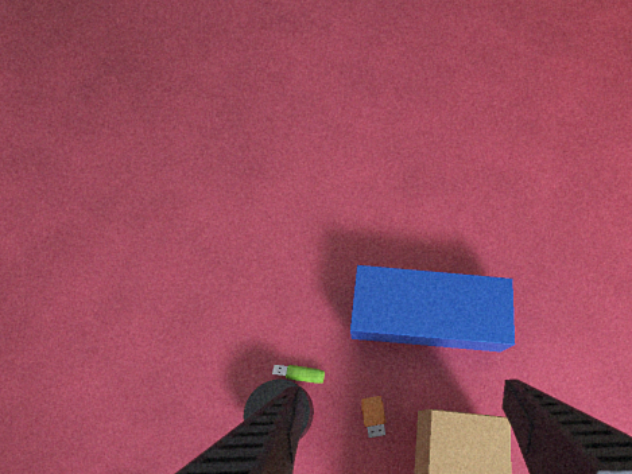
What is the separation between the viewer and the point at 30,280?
0.414m

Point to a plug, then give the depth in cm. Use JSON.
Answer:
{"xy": [373, 416], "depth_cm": 31.0}

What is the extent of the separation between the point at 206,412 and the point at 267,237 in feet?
0.555

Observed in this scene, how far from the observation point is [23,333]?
1.283ft

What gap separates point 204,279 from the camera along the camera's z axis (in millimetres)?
394

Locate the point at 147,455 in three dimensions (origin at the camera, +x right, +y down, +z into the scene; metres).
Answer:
(-0.136, 0.181, 0.330)

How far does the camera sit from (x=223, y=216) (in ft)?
1.385

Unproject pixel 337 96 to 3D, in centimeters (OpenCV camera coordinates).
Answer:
(2.9, -16.1, 47.6)

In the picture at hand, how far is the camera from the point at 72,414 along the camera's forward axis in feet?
1.159

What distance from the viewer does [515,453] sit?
0.954ft

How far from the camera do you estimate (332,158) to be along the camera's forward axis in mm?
439

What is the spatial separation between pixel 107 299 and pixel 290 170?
8.48 inches

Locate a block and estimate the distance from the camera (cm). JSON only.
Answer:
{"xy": [433, 309], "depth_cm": 31.6}

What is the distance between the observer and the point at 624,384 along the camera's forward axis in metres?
0.301

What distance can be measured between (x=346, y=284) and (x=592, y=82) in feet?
1.270
